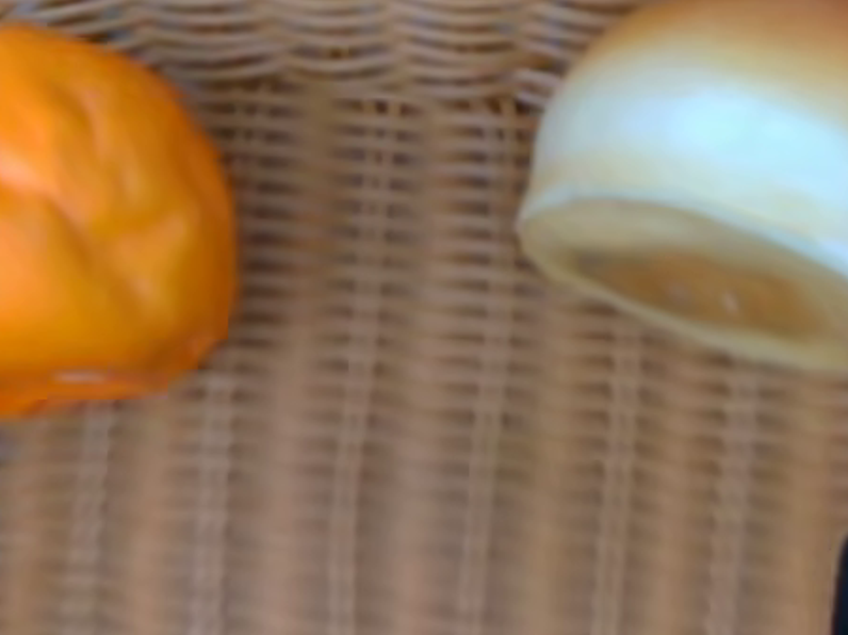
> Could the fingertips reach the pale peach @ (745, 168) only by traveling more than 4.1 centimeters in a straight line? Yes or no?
Yes.
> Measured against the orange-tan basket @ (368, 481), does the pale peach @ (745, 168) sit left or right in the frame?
Right.
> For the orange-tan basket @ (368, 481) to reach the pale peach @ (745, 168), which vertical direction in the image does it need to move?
Up.
